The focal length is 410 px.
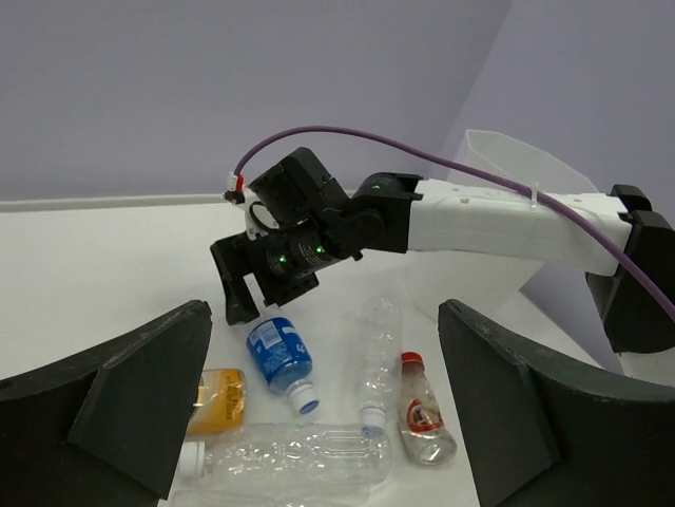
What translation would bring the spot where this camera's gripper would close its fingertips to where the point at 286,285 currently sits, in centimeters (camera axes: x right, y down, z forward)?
(-5.7, 1.4, 33.0)

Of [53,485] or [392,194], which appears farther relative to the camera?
[392,194]

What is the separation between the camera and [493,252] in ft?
1.217

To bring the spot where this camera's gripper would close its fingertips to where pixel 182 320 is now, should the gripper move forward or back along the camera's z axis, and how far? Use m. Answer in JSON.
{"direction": "back", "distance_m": 0.025}

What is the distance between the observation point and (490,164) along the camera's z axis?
0.547 meters

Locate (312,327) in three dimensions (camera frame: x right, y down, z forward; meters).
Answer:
(-0.041, 0.101, 0.612)

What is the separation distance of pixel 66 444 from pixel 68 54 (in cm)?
65.3

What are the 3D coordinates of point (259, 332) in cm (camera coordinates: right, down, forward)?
(-9.6, 8.6, 49.1)

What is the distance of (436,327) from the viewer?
2.300ft

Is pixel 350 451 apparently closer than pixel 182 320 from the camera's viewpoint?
No

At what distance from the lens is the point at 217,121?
2.375 feet

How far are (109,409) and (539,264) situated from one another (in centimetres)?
63.8

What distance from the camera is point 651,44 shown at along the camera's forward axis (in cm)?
68.6

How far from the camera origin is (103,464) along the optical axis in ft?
0.272

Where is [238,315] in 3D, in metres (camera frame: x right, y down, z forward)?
(-0.120, 0.066, 0.487)

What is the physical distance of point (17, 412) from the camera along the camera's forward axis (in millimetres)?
61

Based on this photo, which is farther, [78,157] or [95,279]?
[78,157]

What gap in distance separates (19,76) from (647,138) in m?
0.973

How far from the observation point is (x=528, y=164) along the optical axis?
0.697 m

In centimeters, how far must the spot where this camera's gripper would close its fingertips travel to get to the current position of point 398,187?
25.9

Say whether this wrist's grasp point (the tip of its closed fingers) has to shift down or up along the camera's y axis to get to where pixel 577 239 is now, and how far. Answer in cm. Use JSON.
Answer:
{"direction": "up", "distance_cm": 3.3}

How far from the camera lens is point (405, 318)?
2.282 feet

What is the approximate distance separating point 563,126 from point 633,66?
0.470 feet

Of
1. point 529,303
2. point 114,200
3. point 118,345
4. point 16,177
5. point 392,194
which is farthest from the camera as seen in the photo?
point 529,303

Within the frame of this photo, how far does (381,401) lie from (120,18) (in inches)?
24.25

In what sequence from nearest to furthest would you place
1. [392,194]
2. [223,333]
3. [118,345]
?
[118,345] < [392,194] < [223,333]

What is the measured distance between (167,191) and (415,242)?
0.565 m
